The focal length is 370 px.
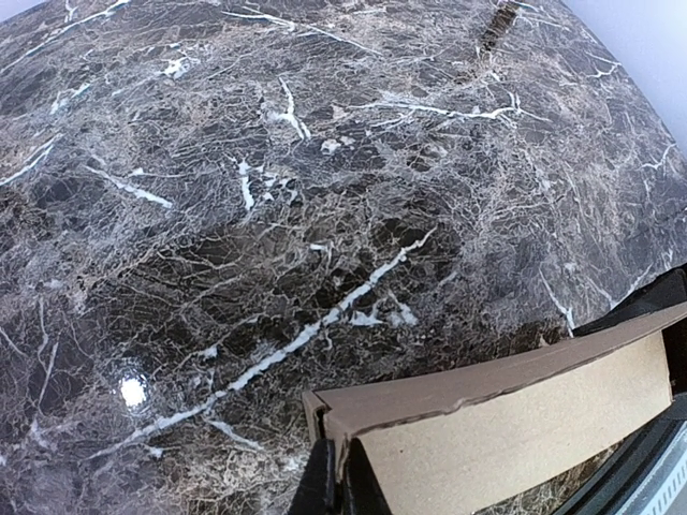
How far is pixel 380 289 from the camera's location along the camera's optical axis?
237 millimetres

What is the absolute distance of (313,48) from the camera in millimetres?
305

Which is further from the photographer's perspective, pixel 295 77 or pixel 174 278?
pixel 295 77

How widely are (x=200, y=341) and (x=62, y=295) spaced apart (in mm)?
103

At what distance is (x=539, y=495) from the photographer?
0.668 ft

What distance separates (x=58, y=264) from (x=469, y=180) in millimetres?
315

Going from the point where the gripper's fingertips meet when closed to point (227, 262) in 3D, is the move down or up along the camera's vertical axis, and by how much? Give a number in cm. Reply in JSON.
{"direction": "up", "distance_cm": 5.2}

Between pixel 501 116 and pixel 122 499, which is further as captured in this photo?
pixel 501 116

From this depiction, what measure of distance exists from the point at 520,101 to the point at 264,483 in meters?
0.411

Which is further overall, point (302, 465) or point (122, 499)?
point (122, 499)

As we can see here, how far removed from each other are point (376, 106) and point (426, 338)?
7.51 inches

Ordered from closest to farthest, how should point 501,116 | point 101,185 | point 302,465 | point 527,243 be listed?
point 302,465 → point 101,185 → point 527,243 → point 501,116

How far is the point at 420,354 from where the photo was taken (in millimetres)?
227

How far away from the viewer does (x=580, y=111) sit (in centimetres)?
35.9

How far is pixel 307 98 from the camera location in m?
0.281

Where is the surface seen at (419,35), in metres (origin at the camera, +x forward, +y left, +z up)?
(0.341, -0.091, 0.241)

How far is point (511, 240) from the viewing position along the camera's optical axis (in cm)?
26.9

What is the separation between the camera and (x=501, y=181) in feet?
0.945

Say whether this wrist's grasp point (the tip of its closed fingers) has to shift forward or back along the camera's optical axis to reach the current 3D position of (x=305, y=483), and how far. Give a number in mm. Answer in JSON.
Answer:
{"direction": "back", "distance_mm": 20}

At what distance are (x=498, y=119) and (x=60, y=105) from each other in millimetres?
407

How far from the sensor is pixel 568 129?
339mm

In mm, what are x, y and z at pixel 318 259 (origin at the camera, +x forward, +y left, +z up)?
(237, 10, 0)

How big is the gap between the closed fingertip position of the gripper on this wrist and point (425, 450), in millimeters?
32

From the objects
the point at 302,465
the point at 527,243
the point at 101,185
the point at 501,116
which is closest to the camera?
the point at 302,465

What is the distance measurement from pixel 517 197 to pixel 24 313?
391 mm

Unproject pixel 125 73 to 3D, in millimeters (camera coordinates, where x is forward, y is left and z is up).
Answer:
(264, 187, 166)

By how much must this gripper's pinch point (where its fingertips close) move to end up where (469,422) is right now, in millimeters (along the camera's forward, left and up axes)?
(20, -44, -2)
